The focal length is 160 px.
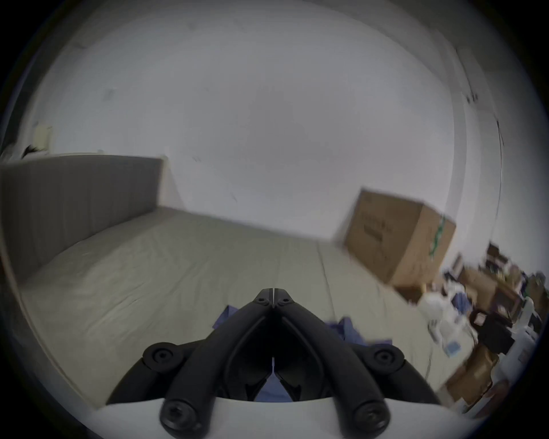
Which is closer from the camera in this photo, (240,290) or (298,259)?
(240,290)

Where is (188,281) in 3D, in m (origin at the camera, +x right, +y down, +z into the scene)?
(-0.279, 0.198, 0.452)

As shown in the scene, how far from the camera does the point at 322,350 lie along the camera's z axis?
0.162ft

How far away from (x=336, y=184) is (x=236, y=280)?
982 mm

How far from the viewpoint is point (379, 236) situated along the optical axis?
858mm

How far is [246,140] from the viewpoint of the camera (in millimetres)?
1014

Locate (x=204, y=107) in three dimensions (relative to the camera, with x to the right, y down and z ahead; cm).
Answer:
(-50.8, -81.5, 91.2)

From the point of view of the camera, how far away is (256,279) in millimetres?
581

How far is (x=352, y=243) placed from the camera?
1126 mm

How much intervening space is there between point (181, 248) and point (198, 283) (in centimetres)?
24.4

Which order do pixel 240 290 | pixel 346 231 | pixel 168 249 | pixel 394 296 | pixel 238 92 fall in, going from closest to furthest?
pixel 240 290
pixel 168 249
pixel 394 296
pixel 238 92
pixel 346 231

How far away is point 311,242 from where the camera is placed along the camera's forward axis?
1.186 meters

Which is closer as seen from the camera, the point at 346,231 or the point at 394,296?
the point at 394,296

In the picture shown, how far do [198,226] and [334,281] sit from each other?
0.806 m

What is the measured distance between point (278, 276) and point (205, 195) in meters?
0.790

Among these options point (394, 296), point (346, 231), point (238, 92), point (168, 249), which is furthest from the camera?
point (346, 231)

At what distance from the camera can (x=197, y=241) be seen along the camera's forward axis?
0.727 metres

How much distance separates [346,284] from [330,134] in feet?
3.295

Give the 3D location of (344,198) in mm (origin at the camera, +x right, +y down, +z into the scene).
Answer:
(547, -171, 1181)

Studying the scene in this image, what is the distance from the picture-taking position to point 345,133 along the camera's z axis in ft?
3.439

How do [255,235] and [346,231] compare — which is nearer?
[255,235]

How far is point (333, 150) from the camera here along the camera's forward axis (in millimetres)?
1078

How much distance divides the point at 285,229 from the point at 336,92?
3.840 ft
